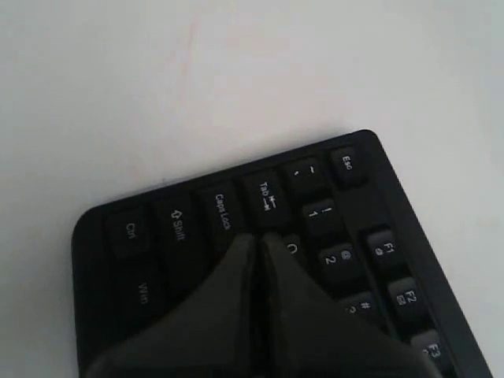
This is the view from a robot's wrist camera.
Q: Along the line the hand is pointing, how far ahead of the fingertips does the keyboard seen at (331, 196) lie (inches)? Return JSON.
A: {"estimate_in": 1.9}
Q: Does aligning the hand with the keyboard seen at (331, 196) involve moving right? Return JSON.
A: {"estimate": true}
